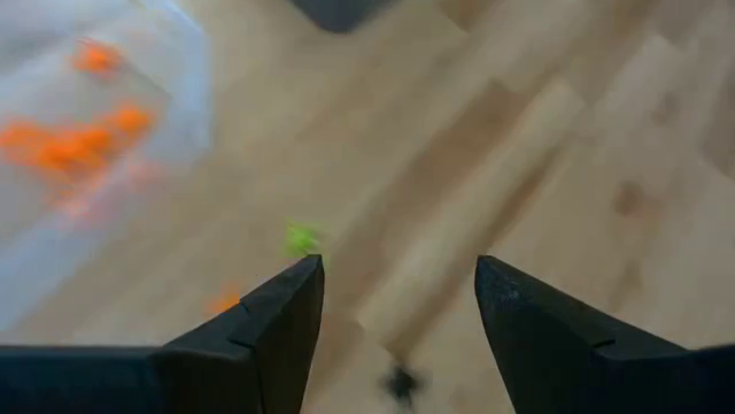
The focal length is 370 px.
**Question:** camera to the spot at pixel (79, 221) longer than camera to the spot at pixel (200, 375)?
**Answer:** yes

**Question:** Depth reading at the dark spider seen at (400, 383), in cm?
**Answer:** 22.9 cm

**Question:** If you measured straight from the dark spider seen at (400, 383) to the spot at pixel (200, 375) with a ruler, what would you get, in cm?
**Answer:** 21.2 cm

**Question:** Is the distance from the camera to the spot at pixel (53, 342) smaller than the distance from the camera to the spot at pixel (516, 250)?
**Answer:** yes

